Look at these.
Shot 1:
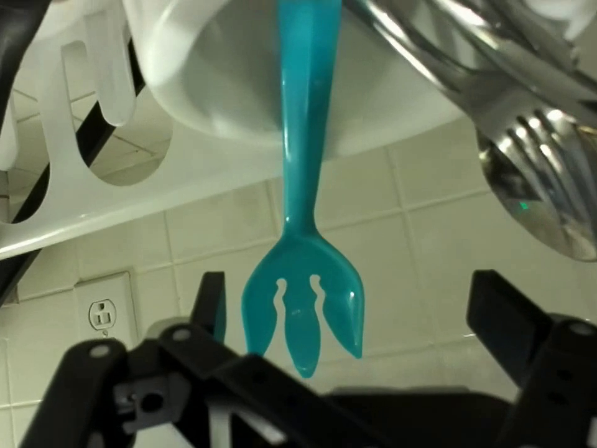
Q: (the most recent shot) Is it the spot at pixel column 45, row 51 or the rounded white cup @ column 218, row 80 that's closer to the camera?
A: rounded white cup @ column 218, row 80
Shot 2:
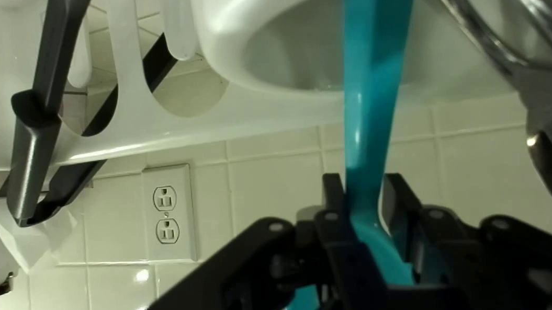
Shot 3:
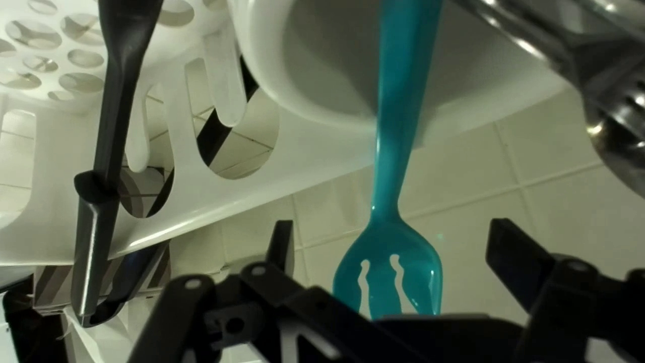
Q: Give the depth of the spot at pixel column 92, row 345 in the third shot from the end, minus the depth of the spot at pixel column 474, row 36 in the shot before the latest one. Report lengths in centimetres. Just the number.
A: -2.3
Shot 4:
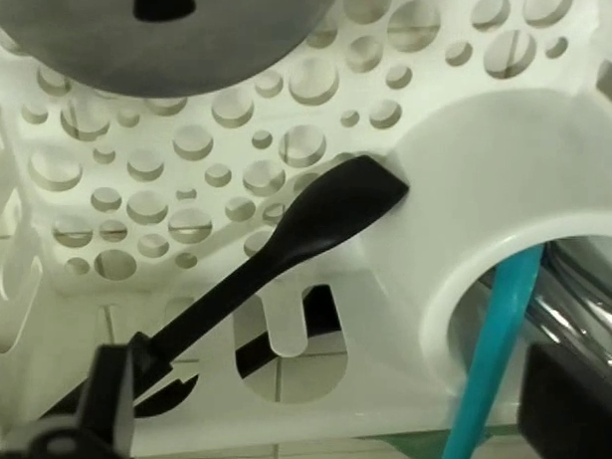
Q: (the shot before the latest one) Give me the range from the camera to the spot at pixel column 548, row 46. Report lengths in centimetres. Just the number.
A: 11.5
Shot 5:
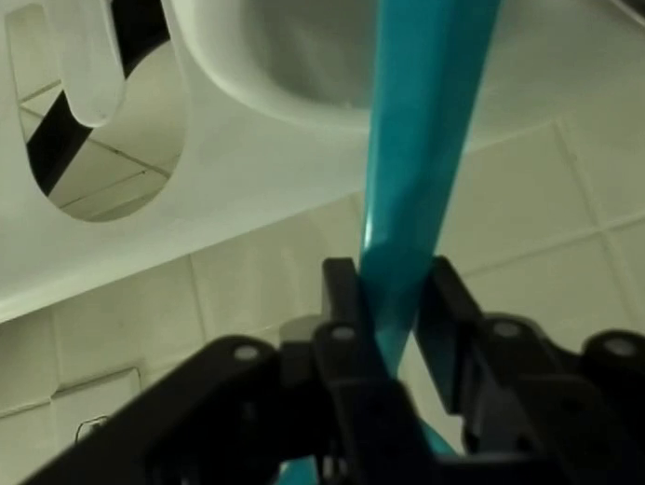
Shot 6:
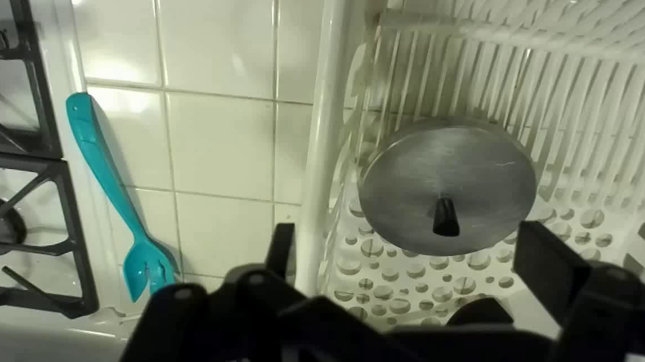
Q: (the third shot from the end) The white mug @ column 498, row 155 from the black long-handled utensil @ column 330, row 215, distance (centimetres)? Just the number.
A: 8.2
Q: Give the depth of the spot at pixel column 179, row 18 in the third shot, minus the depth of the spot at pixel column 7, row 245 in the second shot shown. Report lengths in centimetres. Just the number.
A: -17.6
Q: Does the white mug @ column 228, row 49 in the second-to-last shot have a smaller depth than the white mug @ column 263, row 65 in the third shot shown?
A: Nope
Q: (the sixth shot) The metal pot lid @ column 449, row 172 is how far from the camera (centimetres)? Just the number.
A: 35.6
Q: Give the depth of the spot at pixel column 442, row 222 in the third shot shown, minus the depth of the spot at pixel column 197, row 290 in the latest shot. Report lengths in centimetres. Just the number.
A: 22.5
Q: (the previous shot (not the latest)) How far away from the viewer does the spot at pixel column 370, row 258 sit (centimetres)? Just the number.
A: 14.4
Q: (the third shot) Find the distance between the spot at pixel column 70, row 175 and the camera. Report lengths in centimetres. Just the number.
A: 26.1
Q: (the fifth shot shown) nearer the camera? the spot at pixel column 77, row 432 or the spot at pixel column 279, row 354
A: spot at pixel column 279, row 354
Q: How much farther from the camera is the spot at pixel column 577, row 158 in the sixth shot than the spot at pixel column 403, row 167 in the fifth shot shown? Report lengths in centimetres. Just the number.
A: 26.7
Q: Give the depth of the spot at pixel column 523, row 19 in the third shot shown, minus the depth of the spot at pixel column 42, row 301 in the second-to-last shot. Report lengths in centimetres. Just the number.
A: -10.6
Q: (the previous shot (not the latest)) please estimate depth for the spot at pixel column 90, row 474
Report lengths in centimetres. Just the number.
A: 8.8
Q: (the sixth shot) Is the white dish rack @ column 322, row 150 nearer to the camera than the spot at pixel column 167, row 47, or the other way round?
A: white dish rack @ column 322, row 150
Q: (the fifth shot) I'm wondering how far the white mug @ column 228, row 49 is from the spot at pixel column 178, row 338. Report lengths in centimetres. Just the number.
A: 30.5
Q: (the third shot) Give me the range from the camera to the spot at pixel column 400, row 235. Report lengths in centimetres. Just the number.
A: 18.6
